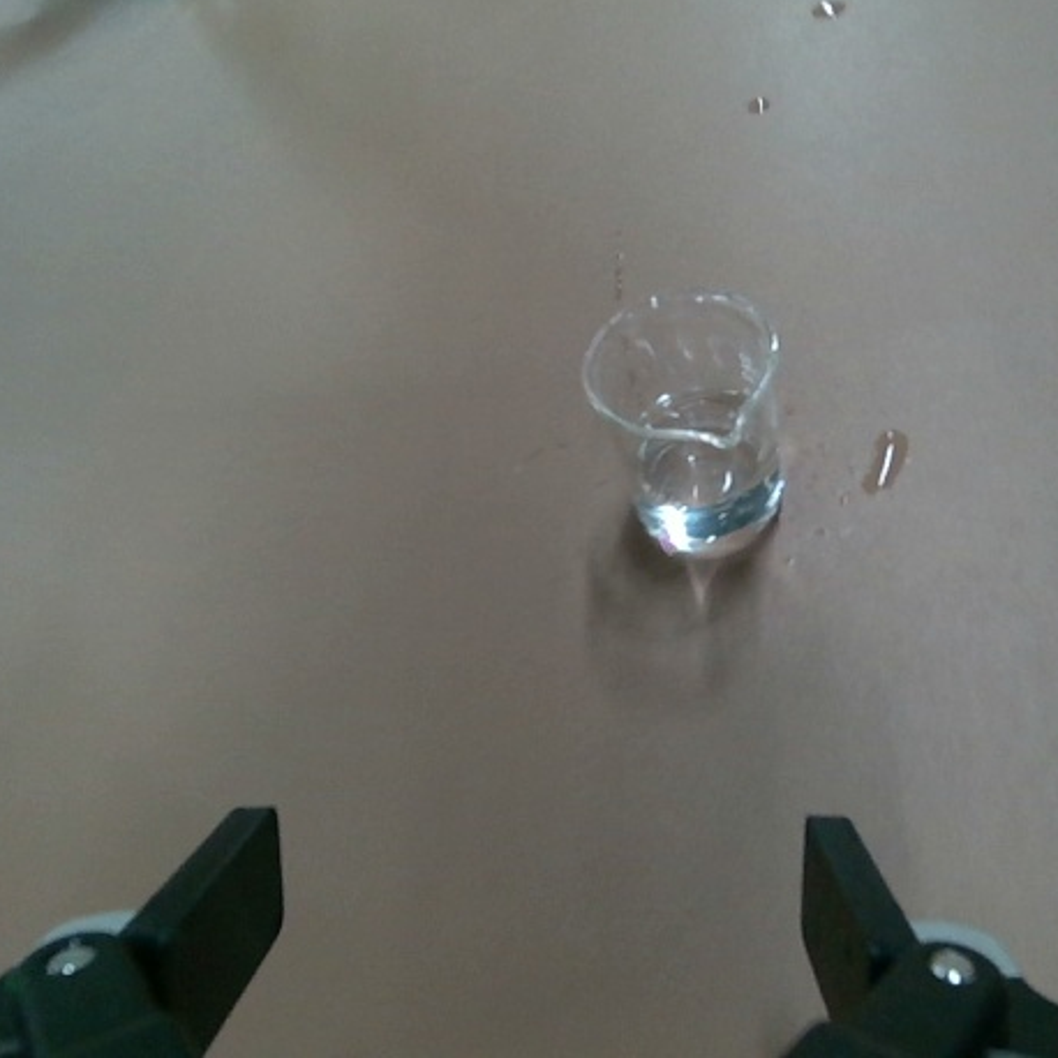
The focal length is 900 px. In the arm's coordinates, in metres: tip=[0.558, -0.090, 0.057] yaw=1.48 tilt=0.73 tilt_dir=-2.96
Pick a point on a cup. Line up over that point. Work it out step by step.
Cup: at (645, 359)
Spot straight below the gripper: (620, 887)
Error right in the image ≈ 0.012 m
Error up in the image ≈ 0.166 m
Image right, in the arm's axes = (cos(yaw), sin(yaw)) = (cos(1.48), sin(1.48)) = (0.091, 0.996)
Image up, in the arm's axes = (-sin(yaw), cos(yaw)) = (-0.996, 0.091)
Move = error right · image right + error up · image up = 0.012 · (0.091, 0.996) + 0.166 · (-0.996, 0.091) = (-0.164, 0.027) m
Goal = tip + move = (0.558, -0.090) + (-0.164, 0.027) = (0.394, -0.063) m
Distance to move = √((-0.164)² + 0.027²) = 0.166 m
Lined up to begin with (within 0.02 m)? 0.166 ≥ 0.02, so no
